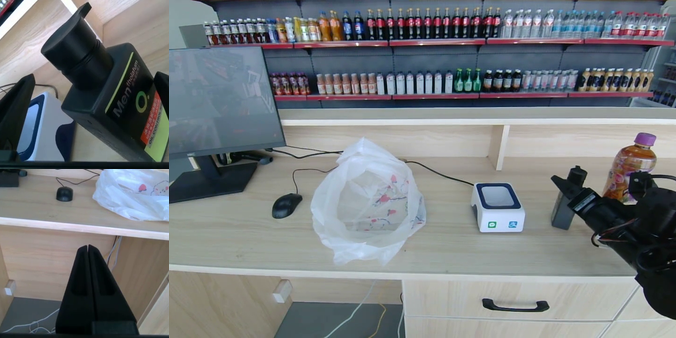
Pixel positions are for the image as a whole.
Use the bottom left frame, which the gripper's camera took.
<question>distance from pixel (144,247) to the black mouse at (64,194)?
A. 35.5 centimetres
B. 10.2 centimetres
C. 5.5 centimetres
D. 19.1 centimetres</question>
<answer>A</answer>
<question>How far does the black mouse at (64,194) lie from the point of view of this shot?
A. 16.6 centimetres
B. 27.7 centimetres
C. 46.3 centimetres</question>
<answer>C</answer>
<question>Pixel (11,199) vs pixel (0,237), which is nearer the lens?
A. pixel (11,199)
B. pixel (0,237)</question>
<answer>A</answer>
<question>I need to know which is nearer the camera, pixel (21,269) or pixel (46,187).
A. pixel (46,187)
B. pixel (21,269)</question>
<answer>A</answer>
<question>Which object lies further away from the lens, pixel (102,210) or pixel (160,310)?
A. pixel (160,310)
B. pixel (102,210)</question>
<answer>A</answer>
<question>Distance of pixel (144,247) from the lens?
A. 221.1 centimetres
B. 92.0 centimetres
C. 142.6 centimetres
D. 59.3 centimetres</question>
<answer>D</answer>
